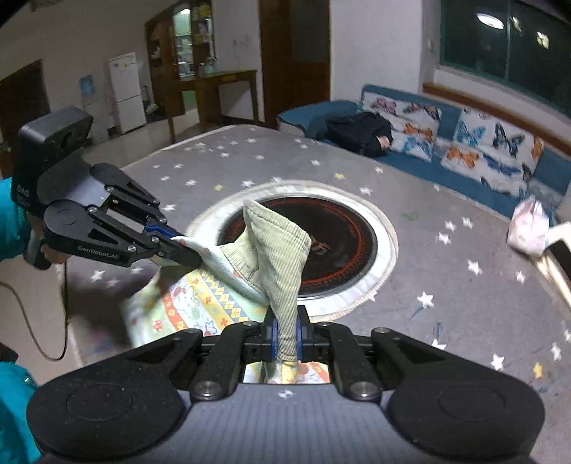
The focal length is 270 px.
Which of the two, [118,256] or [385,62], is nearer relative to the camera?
[118,256]

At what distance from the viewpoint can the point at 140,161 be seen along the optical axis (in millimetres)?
678

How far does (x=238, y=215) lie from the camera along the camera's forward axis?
440mm

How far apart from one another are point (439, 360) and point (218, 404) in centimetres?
6.3

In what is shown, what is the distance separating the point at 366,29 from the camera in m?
1.469

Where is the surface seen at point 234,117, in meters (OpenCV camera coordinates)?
(-0.637, -1.627, 3.016)

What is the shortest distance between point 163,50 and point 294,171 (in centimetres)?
452.4

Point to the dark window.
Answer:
(500, 43)

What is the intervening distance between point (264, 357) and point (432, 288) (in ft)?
0.935

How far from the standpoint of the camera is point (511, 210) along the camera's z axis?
3.409 ft

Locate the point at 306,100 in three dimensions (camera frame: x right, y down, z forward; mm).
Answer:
(221, -1494, 2409)

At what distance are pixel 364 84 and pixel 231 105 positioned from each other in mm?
1786

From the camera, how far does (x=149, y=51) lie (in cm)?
331.6

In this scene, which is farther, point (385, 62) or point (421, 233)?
point (385, 62)

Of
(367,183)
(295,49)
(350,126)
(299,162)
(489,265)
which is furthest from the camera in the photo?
(295,49)

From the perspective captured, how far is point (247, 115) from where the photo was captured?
2860mm

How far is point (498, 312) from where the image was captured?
25.8cm

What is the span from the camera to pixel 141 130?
3.714m
